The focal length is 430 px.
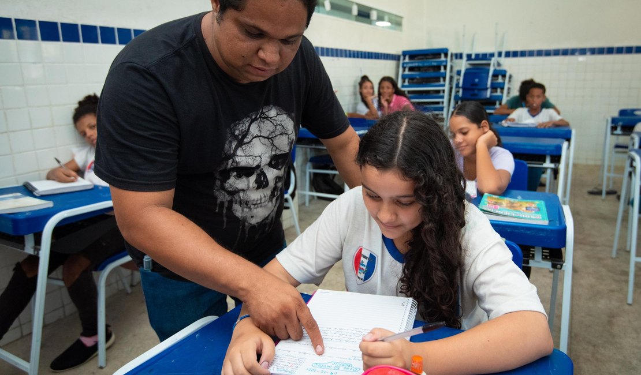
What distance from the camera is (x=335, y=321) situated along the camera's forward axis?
2.71ft

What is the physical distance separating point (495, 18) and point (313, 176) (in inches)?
155

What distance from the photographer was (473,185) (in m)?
1.85

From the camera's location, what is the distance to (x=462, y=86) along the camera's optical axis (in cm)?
570

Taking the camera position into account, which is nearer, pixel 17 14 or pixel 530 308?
pixel 530 308

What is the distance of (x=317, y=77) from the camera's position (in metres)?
1.13

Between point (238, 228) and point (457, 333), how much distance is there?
1.82 ft

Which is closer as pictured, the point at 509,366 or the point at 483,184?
the point at 509,366

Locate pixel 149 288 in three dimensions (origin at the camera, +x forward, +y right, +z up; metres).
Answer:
(1.09, -0.43, -0.26)

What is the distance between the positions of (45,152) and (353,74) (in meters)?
3.53

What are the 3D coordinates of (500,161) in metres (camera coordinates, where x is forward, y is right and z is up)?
(2.02, 0.84, 0.12)

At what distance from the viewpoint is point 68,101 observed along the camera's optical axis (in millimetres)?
2281

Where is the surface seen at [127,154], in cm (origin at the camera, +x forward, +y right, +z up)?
(79, -35, 6)

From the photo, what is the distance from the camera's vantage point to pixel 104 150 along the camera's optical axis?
796 mm

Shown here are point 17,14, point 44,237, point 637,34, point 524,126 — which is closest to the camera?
point 44,237

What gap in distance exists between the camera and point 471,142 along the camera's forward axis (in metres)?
2.09

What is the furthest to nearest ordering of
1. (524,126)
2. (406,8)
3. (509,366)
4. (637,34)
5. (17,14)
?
(406,8), (637,34), (524,126), (17,14), (509,366)

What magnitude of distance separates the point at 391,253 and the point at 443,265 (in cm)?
14

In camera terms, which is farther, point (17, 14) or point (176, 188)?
point (17, 14)

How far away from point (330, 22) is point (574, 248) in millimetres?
3079

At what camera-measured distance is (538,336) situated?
726 millimetres

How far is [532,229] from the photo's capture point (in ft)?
4.50

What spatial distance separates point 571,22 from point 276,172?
6.22m
